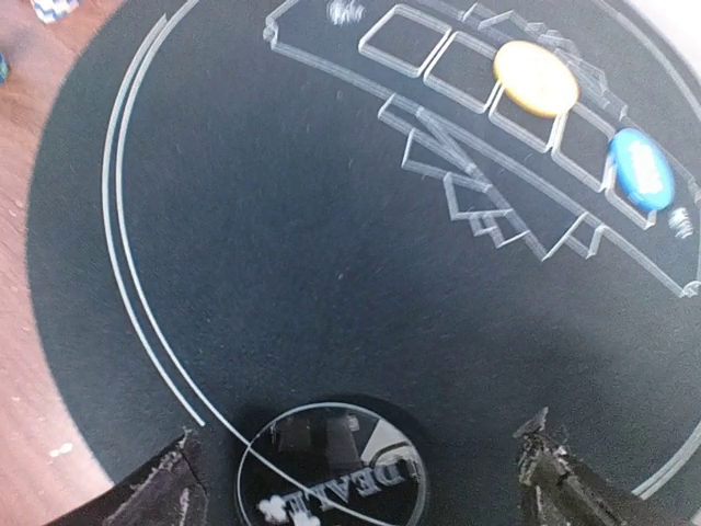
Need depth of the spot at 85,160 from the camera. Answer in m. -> The camera is 0.130 m from the spot at 85,160.
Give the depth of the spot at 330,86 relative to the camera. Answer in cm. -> The spot at 330,86 sits about 15.0 cm away.
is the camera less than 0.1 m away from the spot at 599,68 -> no
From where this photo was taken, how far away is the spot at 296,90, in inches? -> The camera is 5.8 in from the spot at 296,90.
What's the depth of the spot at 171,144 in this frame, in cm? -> Maybe 13.5 cm.
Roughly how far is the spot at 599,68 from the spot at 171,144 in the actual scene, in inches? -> Looks like 9.8 in.
